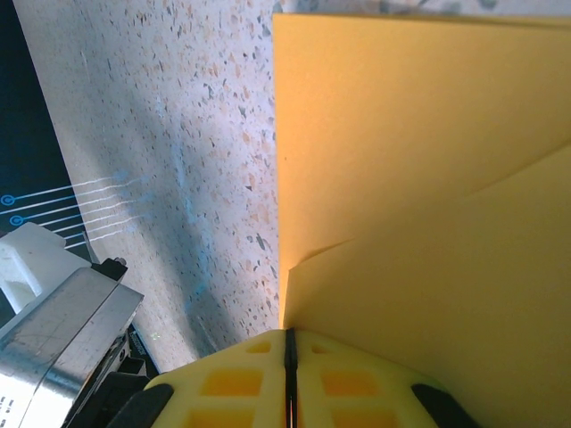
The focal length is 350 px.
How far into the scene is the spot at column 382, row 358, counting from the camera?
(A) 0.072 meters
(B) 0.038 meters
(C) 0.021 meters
(A) 0.072 meters
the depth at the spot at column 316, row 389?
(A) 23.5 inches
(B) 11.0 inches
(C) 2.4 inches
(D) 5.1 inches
(C) 2.4 inches
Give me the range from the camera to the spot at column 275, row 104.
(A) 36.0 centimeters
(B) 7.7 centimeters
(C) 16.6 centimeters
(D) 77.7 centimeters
(B) 7.7 centimeters
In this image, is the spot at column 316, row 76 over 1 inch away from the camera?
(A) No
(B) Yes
(B) Yes
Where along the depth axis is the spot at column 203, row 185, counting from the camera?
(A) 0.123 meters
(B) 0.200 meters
(A) 0.123 meters
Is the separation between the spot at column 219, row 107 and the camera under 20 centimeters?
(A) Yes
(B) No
(A) Yes
